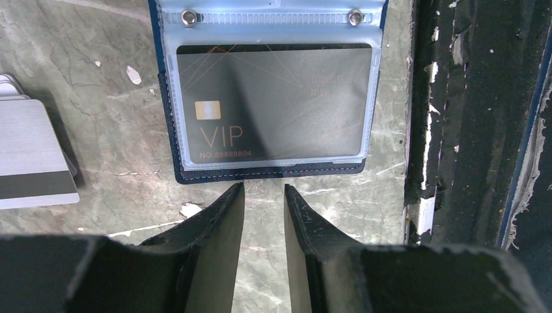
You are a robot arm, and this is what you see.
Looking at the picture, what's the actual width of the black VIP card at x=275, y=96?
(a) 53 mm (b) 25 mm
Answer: a
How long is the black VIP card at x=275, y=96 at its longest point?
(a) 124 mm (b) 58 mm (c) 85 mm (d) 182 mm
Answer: c
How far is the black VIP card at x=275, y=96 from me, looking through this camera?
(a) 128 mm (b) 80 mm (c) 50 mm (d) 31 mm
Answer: a
